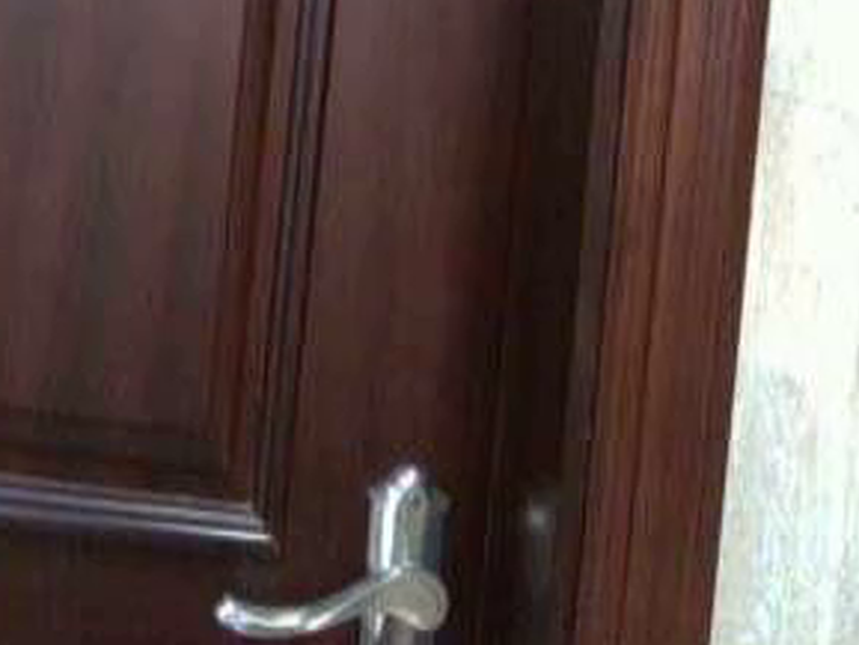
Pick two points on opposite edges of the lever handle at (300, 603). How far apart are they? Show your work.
True span ≈ 11.3 cm
Edge pixels: (217, 607), (446, 597)
Span in the image = √((446 - 217)² + (607 - 597)²) = 229 px
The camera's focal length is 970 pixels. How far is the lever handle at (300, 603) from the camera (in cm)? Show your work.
Depth = focal length × true span / span in the image = 970 × 11.3 / 229 = 47.9 cm
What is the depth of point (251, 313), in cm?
51.0
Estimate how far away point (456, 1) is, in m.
0.532
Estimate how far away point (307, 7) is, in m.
0.513
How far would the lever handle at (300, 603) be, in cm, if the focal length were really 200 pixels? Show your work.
Depth = focal length × true span / span in the image = 200 × 11.3 / 229 = 9.9 cm
